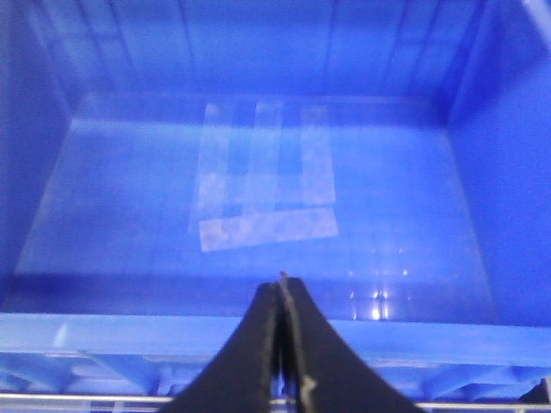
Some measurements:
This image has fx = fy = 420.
The camera depth at the spot at (329, 17) is 15.4 inches.
Of the spot at (238, 213) and the spot at (519, 27), the one in front from the camera's view is the spot at (519, 27).
The photo places the spot at (211, 69) at a depth of 17.4 inches.
Measured from the camera, the spot at (422, 128) is 17.8 inches away.
Measured in 3D, the distance from the spot at (329, 17) to the spot at (422, 128) is 6.1 inches.
Seen from the camera, the spot at (477, 194) lies at a depth of 15.0 inches.
The range from the camera to the spot at (133, 101) is 18.5 inches.
